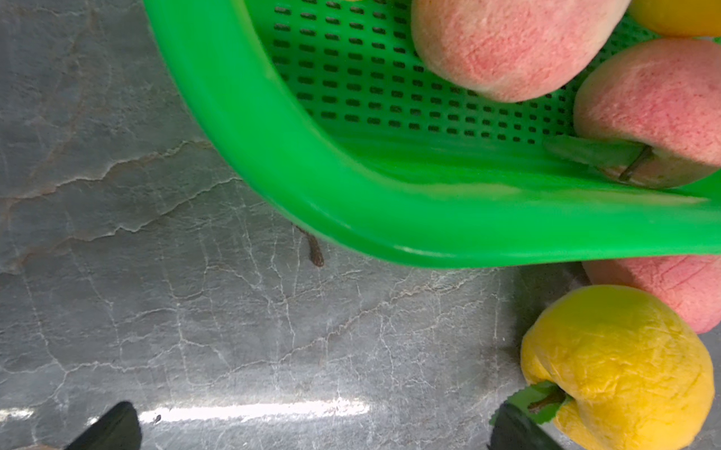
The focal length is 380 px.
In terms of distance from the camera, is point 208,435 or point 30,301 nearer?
point 30,301

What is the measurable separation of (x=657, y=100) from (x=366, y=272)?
6.23 inches

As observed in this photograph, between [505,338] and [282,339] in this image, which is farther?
[505,338]

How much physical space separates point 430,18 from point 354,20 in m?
0.040

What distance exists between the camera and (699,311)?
0.705 ft

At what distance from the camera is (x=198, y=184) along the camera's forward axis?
14.3 centimetres

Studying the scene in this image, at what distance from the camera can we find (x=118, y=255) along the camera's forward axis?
13.0 centimetres

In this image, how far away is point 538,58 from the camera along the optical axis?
0.147 metres

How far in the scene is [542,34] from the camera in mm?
141

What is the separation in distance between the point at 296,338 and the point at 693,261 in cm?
19.6

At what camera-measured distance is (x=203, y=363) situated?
0.148 m

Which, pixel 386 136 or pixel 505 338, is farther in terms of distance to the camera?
pixel 505 338

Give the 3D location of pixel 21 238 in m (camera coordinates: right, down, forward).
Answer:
(-0.117, 0.004, 0.115)

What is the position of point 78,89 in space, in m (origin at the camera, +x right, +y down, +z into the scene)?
(-0.101, -0.046, 0.121)

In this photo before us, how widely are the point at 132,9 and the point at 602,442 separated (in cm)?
27.1

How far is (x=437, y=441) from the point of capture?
0.213 m

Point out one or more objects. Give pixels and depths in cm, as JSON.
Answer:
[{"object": "small brown stem", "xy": [314, 251], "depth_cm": 17.0}]

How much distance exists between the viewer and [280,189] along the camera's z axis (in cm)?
6.6
